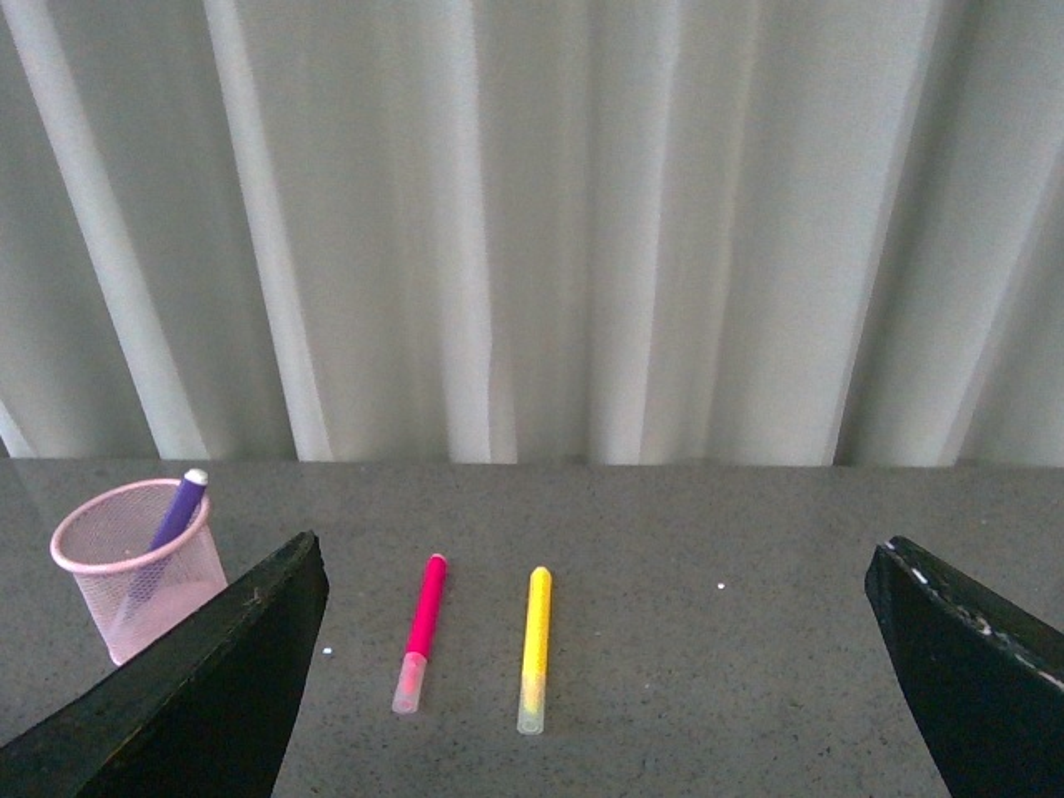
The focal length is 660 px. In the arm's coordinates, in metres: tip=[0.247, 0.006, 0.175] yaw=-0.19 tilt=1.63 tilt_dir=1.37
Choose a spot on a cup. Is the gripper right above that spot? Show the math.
Cup: pixel (138, 591)
Where the gripper would land: below the image
Offset right in the image ≈ -0.254 m
Offset up in the image ≈ 0.227 m
Image right, in the arm's axes = (cos(yaw), sin(yaw)) = (cos(-0.19), sin(-0.19)) = (0.982, -0.189)
Image up, in the arm's axes = (-sin(yaw), cos(yaw)) = (0.189, 0.982)
Move = offset right * image right + offset up * image up = -0.254 * (0.982, -0.189) + 0.227 * (0.189, 0.982) = (-0.207, 0.271) m
Goal = tip + move = (0.247, 0.006) + (-0.207, 0.271) = (0.040, 0.277) m
Distance to move = sqrt((-0.207)^2 + 0.271^2) = 0.341 m
Lined up (within 0.02 m)? 0.341 >= 0.02, so no
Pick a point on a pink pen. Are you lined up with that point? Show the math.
Pink pen: pixel (419, 644)
Where the gripper would land: below the image
Offset right in the image ≈ -0.092 m
Offset up in the image ≈ 0.246 m
Image right, in the arm's axes = (cos(yaw), sin(yaw)) = (cos(-0.19), sin(-0.19)) = (0.982, -0.189)
Image up, in the arm's axes = (-sin(yaw), cos(yaw)) = (0.189, 0.982)
Move = offset right * image right + offset up * image up = -0.092 * (0.982, -0.189) + 0.246 * (0.189, 0.982) = (-0.044, 0.259) m
Goal = tip + move = (0.247, 0.006) + (-0.044, 0.259) = (0.203, 0.265) m
Distance to move = sqrt((-0.044)^2 + 0.259^2) = 0.263 m
Lined up (within 0.02 m)? 0.263 >= 0.02, so no
